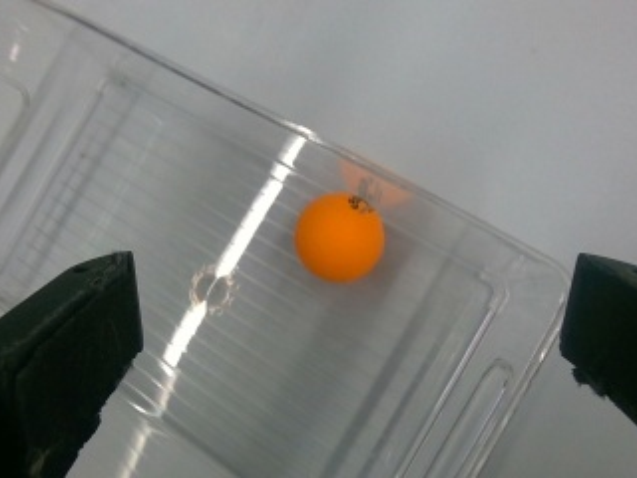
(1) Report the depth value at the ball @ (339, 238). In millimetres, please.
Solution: 182 millimetres
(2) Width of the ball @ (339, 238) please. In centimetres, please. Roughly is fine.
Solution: 4 centimetres
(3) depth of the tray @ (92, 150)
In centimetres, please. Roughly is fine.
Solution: 26 centimetres
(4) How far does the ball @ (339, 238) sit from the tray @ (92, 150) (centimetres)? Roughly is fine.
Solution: 17 centimetres
